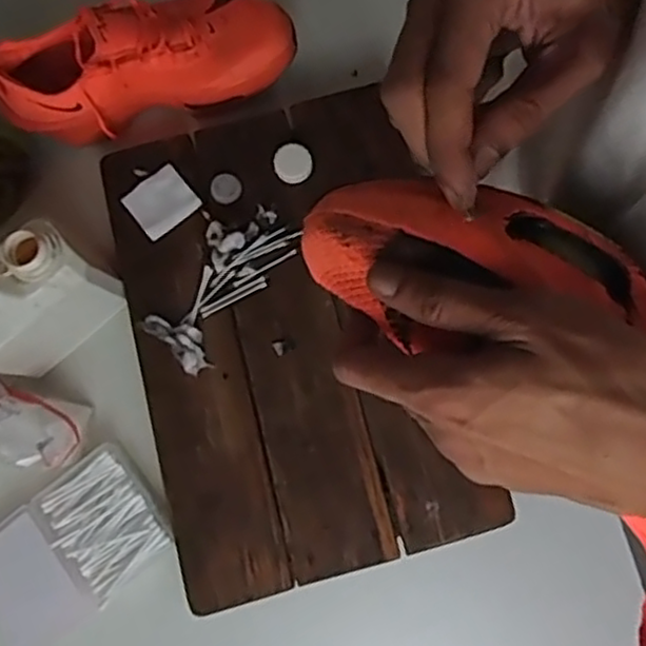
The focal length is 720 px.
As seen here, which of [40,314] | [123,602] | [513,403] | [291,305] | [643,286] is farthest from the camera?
[123,602]

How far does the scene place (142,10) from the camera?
62.3 centimetres

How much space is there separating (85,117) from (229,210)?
16.3 centimetres

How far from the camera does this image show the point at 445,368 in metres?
0.282

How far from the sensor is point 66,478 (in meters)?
0.662

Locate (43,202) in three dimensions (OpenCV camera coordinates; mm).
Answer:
(-284, -124, 729)

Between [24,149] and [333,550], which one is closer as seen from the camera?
[333,550]

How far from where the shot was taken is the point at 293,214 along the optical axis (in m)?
0.654

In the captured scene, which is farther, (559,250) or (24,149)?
(24,149)

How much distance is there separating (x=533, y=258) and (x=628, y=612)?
470 millimetres

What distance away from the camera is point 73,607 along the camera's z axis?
2.353ft

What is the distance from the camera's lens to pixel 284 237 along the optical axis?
2.134 feet

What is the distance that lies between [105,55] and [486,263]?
0.457 metres

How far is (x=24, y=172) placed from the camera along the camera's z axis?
27.96 inches

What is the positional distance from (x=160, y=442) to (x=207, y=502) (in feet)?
0.212

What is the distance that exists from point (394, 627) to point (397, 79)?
54.6 centimetres

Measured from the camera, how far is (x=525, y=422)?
26.5 centimetres

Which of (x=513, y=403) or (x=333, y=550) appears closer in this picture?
(x=513, y=403)

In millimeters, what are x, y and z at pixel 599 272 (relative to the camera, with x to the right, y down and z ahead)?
(113, -21, 289)

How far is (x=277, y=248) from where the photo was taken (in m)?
0.650

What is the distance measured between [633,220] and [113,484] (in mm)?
510

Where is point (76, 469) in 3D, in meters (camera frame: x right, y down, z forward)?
(-0.218, 0.127, 0.663)

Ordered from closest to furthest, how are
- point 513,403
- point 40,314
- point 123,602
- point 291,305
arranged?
point 513,403
point 40,314
point 291,305
point 123,602
